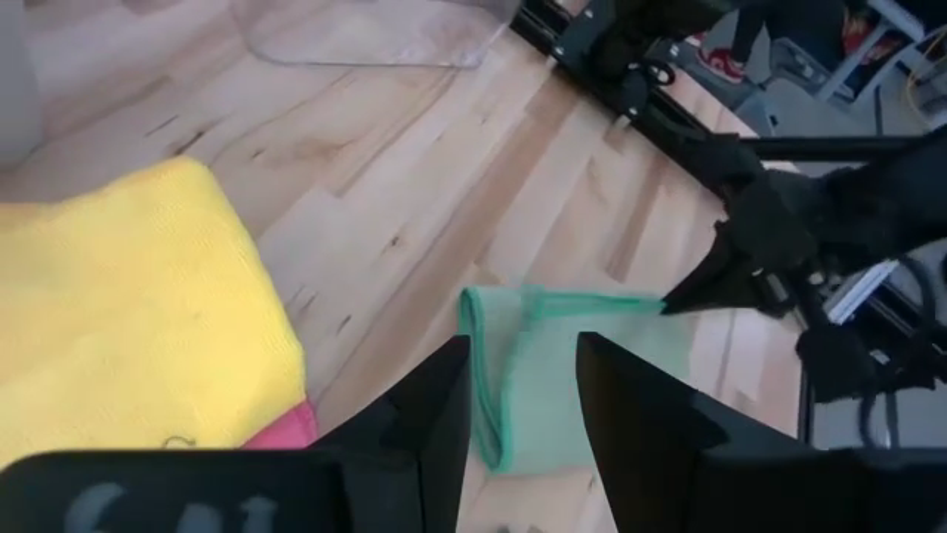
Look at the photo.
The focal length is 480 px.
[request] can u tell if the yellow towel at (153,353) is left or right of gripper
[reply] Left for the yellow towel at (153,353).
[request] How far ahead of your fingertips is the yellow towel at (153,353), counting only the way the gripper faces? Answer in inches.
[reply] Estimated 2.6 inches.
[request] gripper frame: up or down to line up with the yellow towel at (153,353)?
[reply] The gripper should go down.
